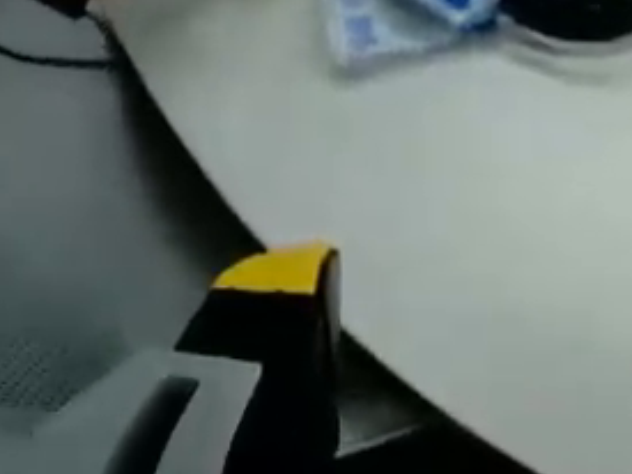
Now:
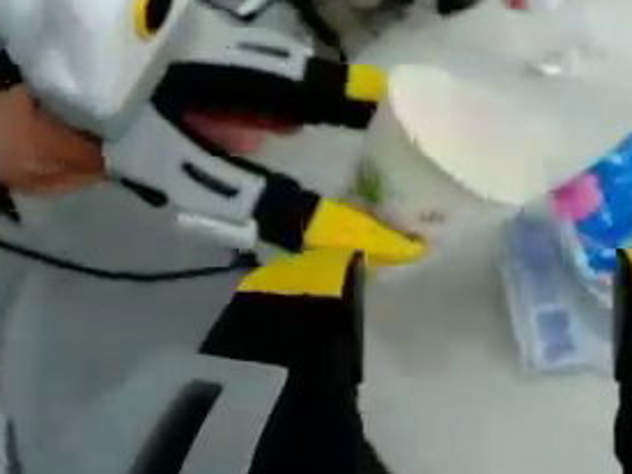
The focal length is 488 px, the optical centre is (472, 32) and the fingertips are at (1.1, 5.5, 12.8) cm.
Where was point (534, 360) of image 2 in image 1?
[339, 49]
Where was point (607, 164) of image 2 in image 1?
out of view
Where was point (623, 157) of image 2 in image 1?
out of view
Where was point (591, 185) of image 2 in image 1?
out of view
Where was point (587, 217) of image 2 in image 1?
out of view
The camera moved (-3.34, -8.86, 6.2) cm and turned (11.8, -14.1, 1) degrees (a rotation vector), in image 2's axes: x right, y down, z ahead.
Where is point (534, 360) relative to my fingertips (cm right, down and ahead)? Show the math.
Same point in image 1: (339, 49)
Lens distortion: too large to triangulate
Depth by eye ≈ 18.6 cm
Right of the camera ≈ 2.8 cm
Down from the camera ≈ 15.0 cm
Offset = (right, down, depth) − fingertips = (2.8, 15.0, 18.6) − (1.1, 5.5, 12.8) = (1.7, 9.5, 5.8) cm
Would the fingertips close on that exact spot? no
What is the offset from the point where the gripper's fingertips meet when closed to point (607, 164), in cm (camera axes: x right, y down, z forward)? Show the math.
Same point in image 1: out of view, so can't triangulate
Depth by eye ≈ 25.7 cm
Right of the camera ≈ 7.5 cm
Down from the camera ≈ 7.3 cm
Offset = (right, down, depth) − fingertips = (7.5, 7.3, 25.7) − (1.1, 5.5, 12.8) = (6.4, 1.8, 12.9) cm
Would the fingertips close on that exact spot? no
